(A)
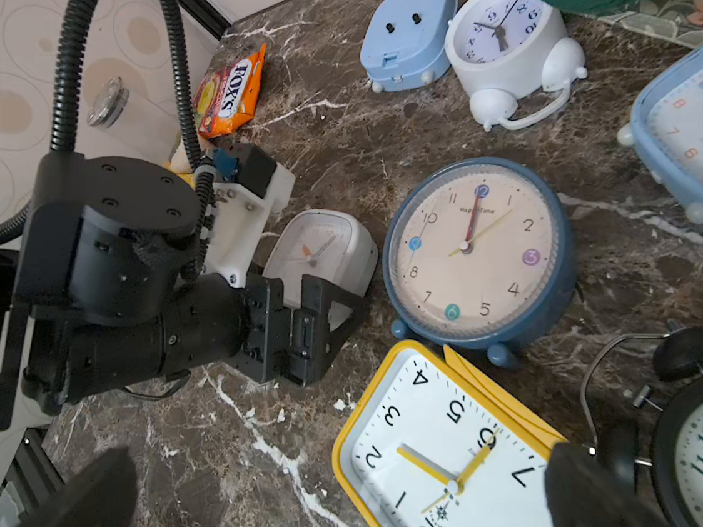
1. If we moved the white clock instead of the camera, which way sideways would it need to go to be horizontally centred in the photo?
Left.
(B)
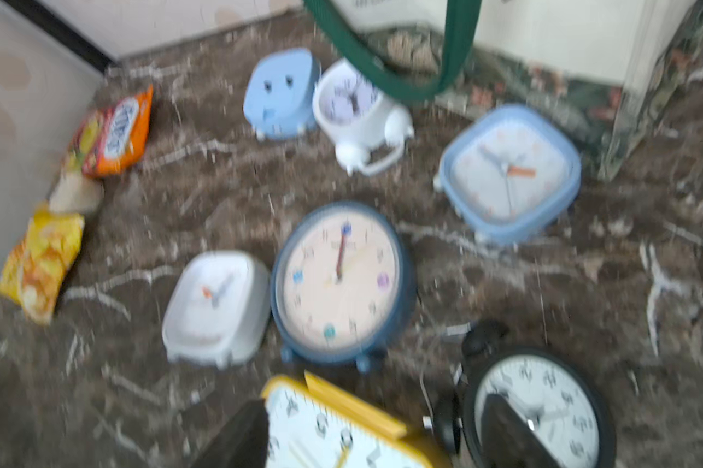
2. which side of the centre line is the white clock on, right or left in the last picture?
Left.
